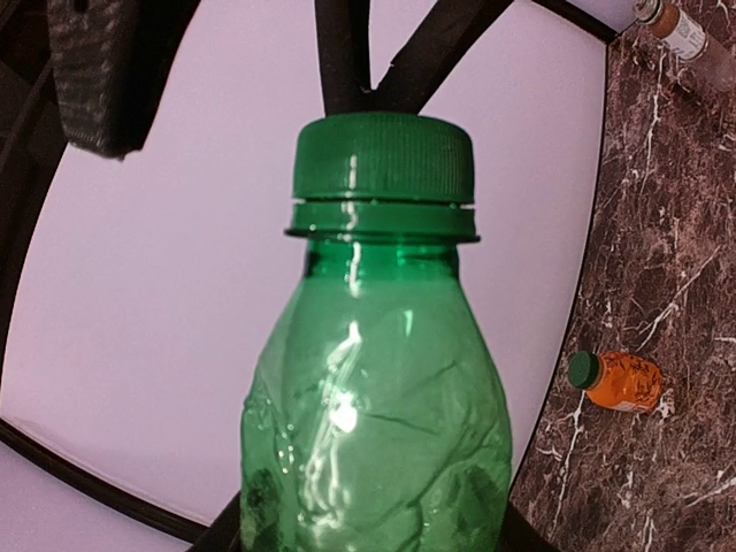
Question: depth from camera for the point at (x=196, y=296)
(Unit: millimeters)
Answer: 566 mm

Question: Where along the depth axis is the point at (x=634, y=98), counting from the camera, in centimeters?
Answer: 53 cm

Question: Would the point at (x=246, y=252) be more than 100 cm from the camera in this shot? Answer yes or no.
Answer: no

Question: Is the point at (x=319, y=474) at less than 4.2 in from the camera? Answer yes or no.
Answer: yes

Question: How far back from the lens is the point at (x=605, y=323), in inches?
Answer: 19 in

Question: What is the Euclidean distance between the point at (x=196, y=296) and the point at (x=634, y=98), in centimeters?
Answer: 81 cm

